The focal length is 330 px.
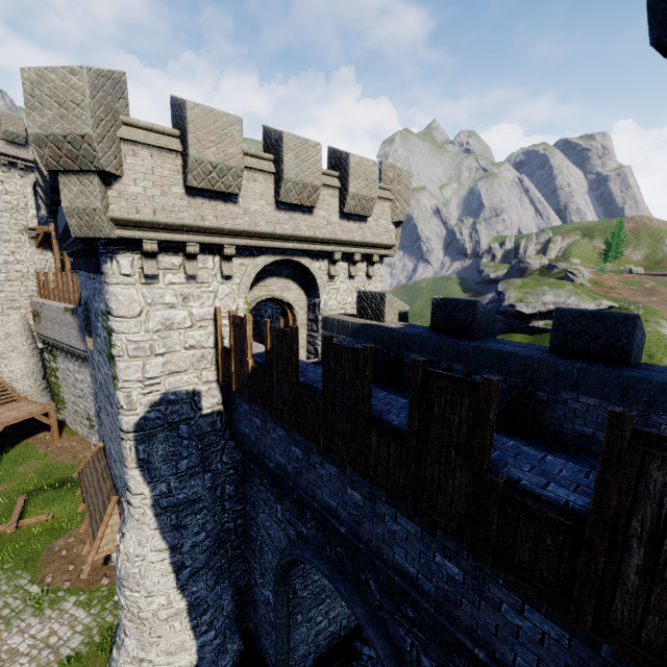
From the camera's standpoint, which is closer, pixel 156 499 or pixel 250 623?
pixel 156 499

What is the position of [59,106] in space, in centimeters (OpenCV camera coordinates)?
(-532, -440, 648)

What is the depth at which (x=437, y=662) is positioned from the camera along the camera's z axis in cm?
535

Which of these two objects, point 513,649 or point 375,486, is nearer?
point 513,649

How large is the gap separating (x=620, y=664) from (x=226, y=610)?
1187cm

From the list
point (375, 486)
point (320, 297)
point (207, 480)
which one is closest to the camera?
point (375, 486)

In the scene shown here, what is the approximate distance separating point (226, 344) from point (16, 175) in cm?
2775

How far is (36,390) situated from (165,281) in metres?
26.3

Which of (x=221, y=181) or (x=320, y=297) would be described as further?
(x=320, y=297)

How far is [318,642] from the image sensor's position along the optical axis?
11.4 m

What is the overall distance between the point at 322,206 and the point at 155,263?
5.42m

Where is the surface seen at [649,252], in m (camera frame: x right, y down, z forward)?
(61.83, -15.79, 65.19)

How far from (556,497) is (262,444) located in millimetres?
6829

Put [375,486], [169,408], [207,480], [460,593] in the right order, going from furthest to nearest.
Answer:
1. [207,480]
2. [169,408]
3. [375,486]
4. [460,593]

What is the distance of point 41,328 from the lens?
2558 cm

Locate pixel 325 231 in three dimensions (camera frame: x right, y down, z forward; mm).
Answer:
(-263, -3423, 11234)

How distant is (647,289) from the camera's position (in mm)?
48562

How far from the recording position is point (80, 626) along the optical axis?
1248cm

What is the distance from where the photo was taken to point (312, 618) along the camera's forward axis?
11.0m

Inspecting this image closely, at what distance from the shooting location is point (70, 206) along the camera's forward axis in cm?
717

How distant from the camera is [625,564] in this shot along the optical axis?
2.91 meters

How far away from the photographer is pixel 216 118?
26.2 feet

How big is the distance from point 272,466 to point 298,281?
21.6ft
